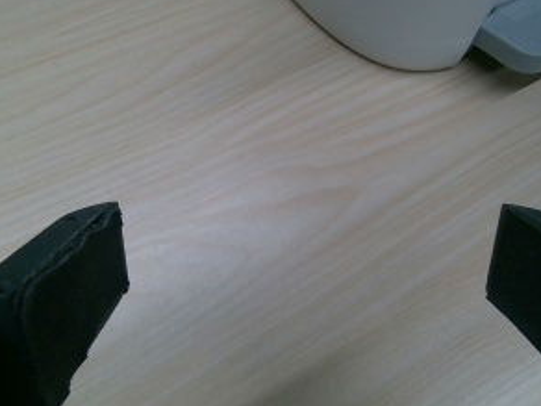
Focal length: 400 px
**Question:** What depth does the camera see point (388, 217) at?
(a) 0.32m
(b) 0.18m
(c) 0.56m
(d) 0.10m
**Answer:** (b)

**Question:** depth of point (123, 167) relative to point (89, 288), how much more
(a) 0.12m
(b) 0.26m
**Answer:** (a)

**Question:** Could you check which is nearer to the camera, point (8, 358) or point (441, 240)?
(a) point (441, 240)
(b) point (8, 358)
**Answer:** (b)

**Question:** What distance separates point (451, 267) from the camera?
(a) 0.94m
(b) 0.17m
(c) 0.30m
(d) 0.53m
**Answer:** (b)

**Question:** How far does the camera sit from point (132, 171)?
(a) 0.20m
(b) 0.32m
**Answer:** (a)

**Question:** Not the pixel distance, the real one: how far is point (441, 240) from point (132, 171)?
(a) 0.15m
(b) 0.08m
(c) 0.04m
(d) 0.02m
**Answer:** (a)

